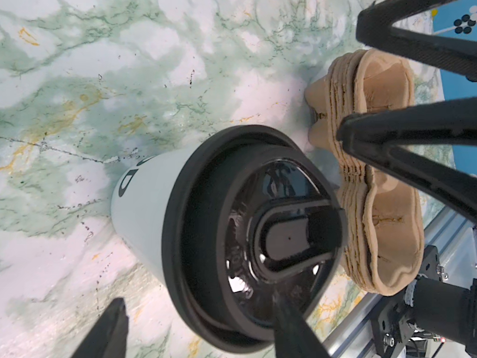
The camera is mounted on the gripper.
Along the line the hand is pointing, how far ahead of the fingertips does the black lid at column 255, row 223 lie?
about 3.0 cm
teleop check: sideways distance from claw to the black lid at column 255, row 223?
2.3 cm right
